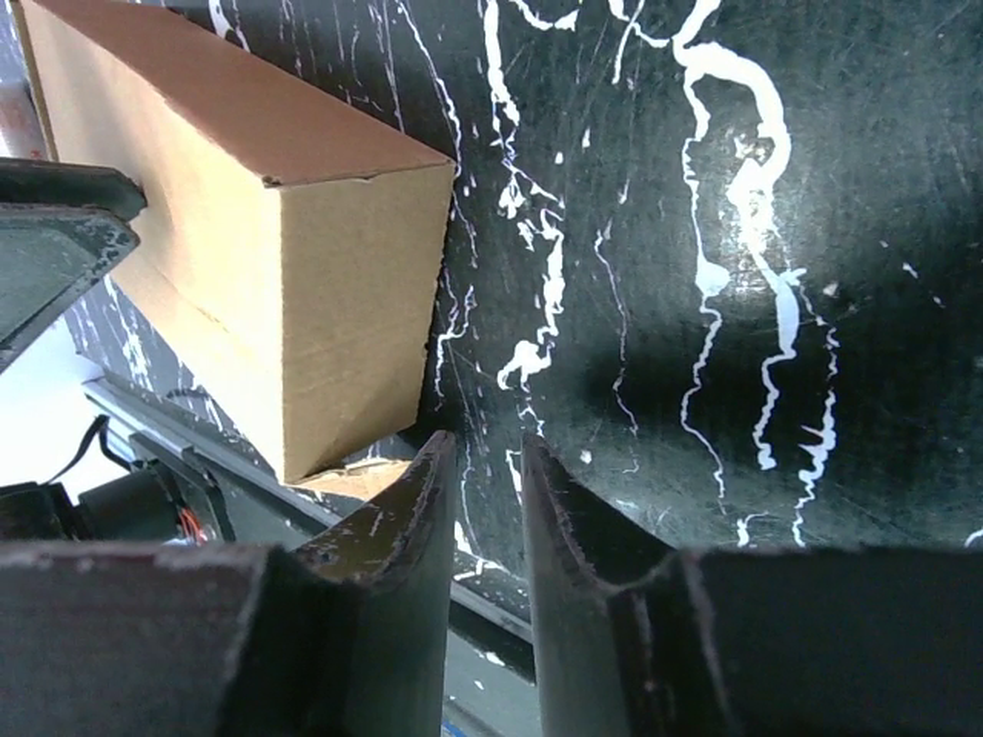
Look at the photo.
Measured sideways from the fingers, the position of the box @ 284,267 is five centimetres to the left.
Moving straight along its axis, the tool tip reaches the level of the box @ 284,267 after two centimetres.
